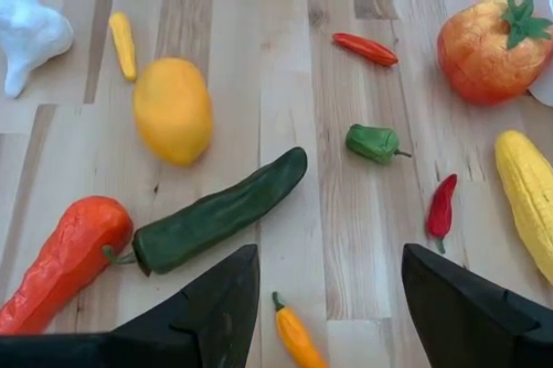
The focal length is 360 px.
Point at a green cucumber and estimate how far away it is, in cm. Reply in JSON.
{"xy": [217, 215], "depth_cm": 22.8}
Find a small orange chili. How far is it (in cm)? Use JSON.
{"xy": [299, 336], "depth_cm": 22.3}
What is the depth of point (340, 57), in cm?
31.2
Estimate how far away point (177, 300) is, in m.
0.07
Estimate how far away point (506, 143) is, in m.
0.27
